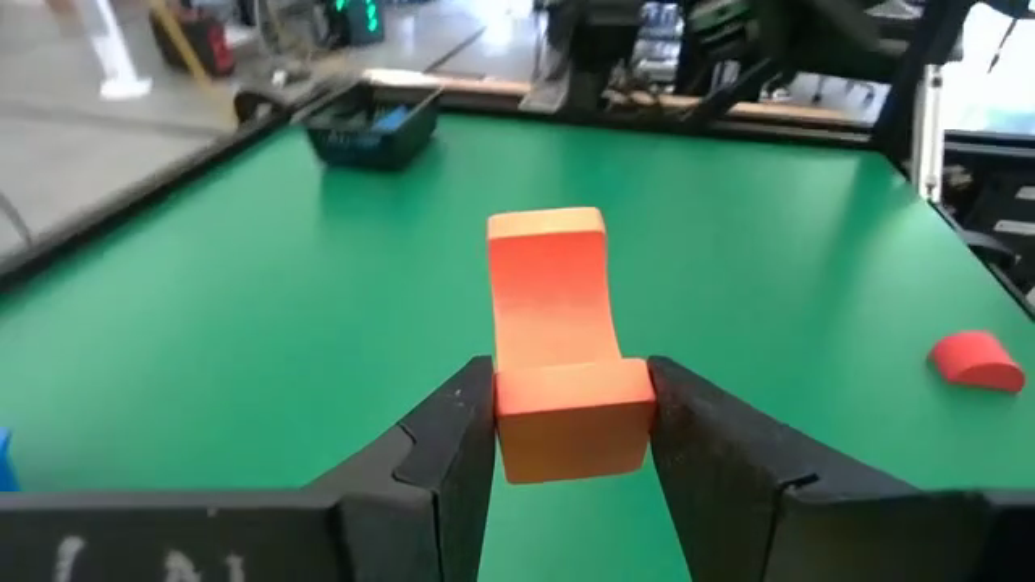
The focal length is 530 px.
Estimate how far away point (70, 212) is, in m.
2.118
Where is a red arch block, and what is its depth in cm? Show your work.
Pixel: (553, 330)
Edge pixels: (558, 210), (581, 477)
Size in pixels = sqrt((581 - 558)^2 + (477 - 210)^2) = 268 px
True size: about 6.2 cm
Depth = focal length * true size / size in pixels = 530 * 6.2 / 268 = 12.3 cm
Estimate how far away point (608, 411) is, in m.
0.094
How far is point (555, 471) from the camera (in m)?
0.108
